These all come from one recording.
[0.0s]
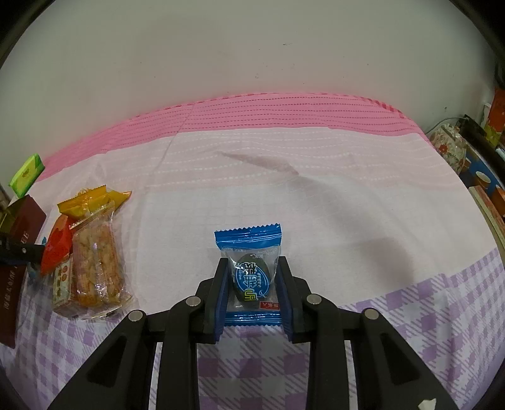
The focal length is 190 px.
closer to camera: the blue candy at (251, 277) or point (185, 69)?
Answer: the blue candy at (251, 277)
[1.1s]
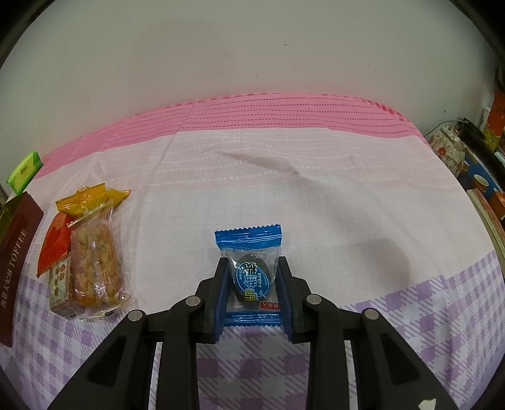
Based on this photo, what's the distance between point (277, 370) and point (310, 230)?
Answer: about 0.105 m
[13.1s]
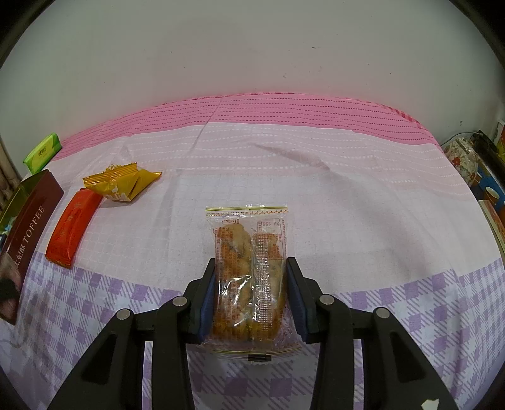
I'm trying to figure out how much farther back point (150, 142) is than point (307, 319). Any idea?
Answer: about 0.185 m
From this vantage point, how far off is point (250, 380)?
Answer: about 0.079 m
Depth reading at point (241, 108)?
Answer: about 0.304 m
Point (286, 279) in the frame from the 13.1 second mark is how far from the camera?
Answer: about 0.092 m
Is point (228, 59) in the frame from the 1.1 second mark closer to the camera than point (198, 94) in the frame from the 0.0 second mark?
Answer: yes
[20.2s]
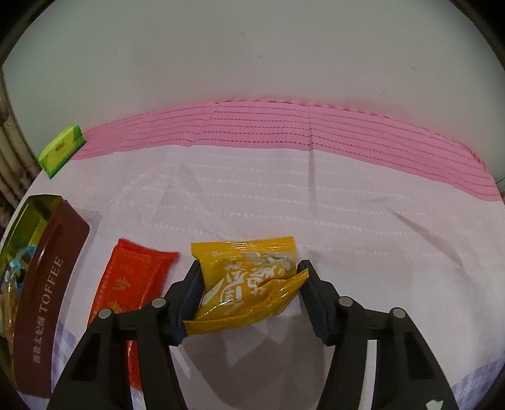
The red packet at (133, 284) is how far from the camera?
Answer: about 0.110 m
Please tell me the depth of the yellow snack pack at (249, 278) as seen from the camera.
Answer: about 0.096 m
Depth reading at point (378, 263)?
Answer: about 0.118 m
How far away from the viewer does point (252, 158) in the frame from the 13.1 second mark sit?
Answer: about 0.204 m
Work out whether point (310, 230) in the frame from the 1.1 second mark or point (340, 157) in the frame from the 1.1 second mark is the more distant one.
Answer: point (340, 157) in the frame from the 1.1 second mark
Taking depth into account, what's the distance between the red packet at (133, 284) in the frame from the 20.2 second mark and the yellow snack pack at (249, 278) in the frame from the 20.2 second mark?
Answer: about 0.082 m
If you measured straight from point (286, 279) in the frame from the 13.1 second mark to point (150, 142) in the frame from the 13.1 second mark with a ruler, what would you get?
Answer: about 0.267 m
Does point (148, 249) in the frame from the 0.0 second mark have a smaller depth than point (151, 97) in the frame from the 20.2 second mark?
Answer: yes
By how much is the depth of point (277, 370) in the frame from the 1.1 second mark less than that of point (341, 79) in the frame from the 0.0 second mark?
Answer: 0.241 m
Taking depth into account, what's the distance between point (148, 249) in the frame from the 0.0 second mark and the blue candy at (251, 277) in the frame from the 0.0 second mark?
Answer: about 0.094 m
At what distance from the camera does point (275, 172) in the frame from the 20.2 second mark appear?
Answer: about 0.180 m
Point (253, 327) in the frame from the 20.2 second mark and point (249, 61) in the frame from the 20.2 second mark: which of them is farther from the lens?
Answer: point (249, 61) in the frame from the 20.2 second mark
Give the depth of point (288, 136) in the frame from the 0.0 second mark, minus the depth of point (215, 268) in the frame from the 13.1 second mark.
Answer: 0.146 m
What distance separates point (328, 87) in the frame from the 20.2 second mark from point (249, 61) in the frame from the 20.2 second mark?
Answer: about 0.134 m
